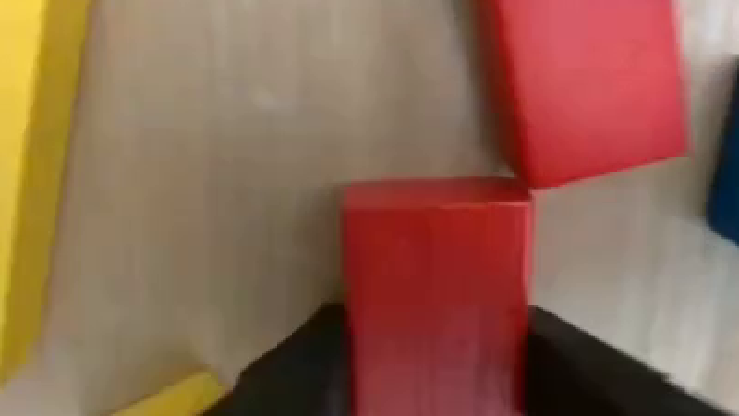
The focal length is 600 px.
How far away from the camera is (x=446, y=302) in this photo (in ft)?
0.285

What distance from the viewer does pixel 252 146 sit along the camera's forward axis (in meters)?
0.090

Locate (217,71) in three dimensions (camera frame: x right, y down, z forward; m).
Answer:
(-0.022, -0.020, 0.087)

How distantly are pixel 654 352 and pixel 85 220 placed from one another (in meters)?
0.099

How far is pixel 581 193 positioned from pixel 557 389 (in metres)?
0.031

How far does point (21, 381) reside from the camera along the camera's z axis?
10.1cm

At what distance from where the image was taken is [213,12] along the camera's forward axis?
0.084 metres

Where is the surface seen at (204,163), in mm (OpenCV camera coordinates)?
(-25, -7, 91)

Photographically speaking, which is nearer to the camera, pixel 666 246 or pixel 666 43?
pixel 666 43

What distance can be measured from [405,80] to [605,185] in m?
0.036

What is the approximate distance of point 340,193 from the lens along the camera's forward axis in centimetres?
9.3

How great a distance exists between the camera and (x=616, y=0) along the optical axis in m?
0.076

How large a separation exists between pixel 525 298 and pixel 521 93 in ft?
0.098

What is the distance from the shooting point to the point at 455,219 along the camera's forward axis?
0.273ft

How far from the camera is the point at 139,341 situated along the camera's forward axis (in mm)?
99
